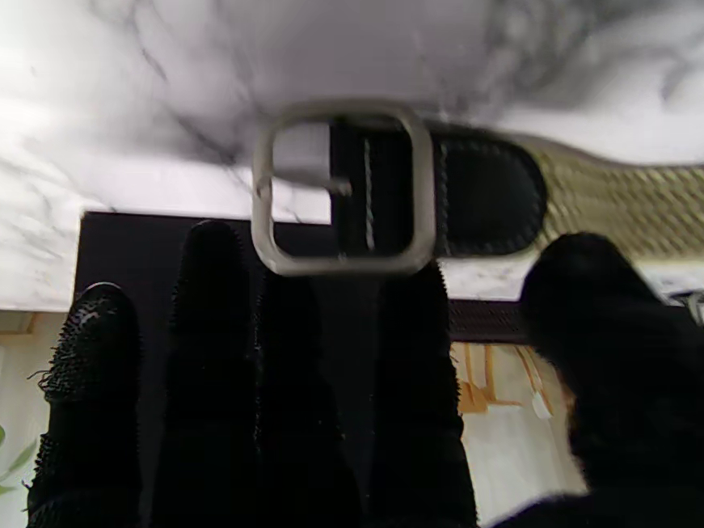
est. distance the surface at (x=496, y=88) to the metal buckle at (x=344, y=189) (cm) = 4
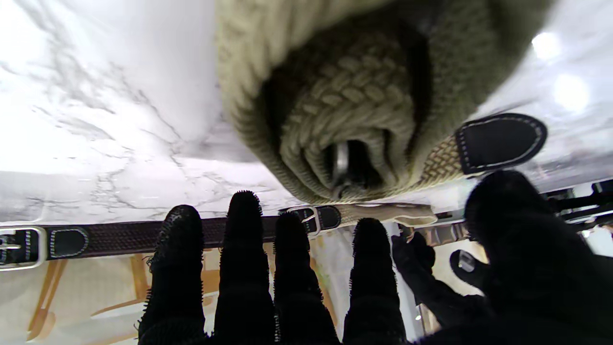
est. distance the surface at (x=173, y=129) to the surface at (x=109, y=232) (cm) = 25
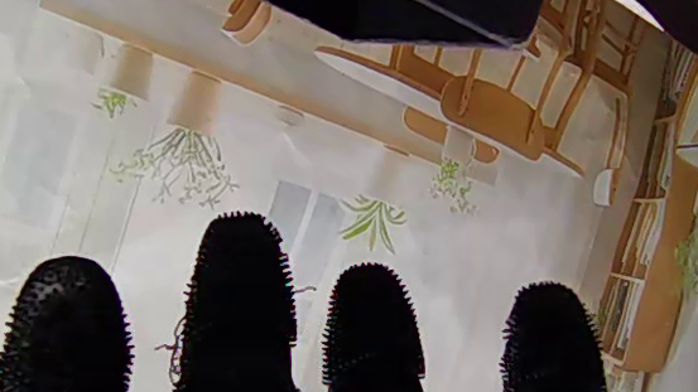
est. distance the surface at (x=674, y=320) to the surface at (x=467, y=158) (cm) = 59
